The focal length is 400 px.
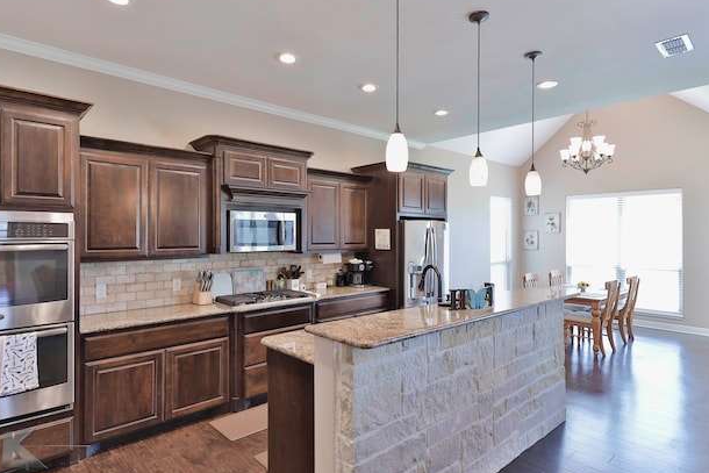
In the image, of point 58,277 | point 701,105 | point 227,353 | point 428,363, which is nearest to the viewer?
point 428,363

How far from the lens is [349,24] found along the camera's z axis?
2668 millimetres

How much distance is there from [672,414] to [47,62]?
5.94m

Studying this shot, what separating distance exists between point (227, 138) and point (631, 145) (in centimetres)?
688

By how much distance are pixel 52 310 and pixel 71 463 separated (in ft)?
3.52

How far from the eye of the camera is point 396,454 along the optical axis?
6.69ft

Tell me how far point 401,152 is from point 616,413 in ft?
10.3

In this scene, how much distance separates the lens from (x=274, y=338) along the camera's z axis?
96.7 inches

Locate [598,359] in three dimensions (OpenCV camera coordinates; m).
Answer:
(3.10, 1.57, 5.05)

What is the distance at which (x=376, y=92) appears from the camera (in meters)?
3.95

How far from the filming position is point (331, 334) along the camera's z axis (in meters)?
1.90

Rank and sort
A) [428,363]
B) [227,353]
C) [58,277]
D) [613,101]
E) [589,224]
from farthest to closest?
[589,224] → [613,101] → [227,353] → [58,277] → [428,363]

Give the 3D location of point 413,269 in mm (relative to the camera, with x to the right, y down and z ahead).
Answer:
(707, 389, 4784)

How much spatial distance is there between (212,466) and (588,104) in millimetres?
4868

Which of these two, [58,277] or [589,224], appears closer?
[58,277]

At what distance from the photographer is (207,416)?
3.48 metres

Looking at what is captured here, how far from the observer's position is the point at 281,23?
267cm

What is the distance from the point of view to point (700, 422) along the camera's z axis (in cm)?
333

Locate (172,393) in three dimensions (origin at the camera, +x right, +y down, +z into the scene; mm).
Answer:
(-1430, 1234, 3179)

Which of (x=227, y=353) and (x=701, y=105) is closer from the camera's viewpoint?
(x=227, y=353)

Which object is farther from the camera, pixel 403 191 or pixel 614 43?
pixel 403 191

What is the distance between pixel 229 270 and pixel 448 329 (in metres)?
2.54

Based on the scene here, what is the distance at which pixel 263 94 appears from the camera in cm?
404
